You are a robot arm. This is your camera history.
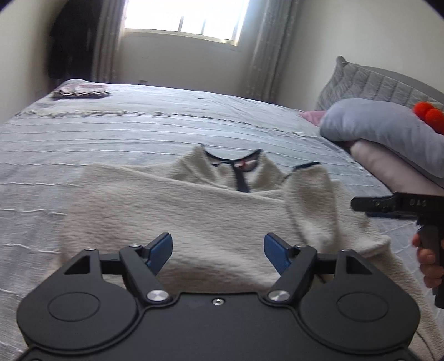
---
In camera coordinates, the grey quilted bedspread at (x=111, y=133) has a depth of 48.4 centimetres.
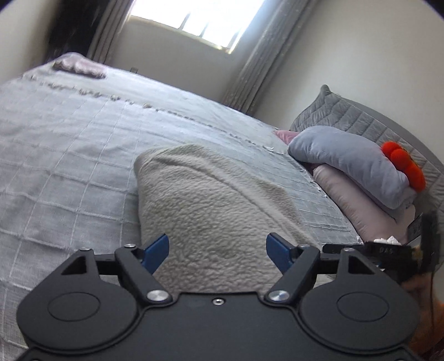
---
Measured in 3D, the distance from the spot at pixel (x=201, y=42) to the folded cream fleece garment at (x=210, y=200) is 244.6 centimetres.
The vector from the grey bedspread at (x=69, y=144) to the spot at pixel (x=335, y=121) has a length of 179.0 centimetres.
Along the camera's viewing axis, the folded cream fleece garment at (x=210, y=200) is 20.2 centimetres out.
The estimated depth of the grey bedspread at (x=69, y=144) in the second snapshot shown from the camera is 29.9 centimetres.
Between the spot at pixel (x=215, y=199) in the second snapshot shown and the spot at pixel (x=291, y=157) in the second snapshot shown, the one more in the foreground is the spot at pixel (x=215, y=199) in the second snapshot shown.
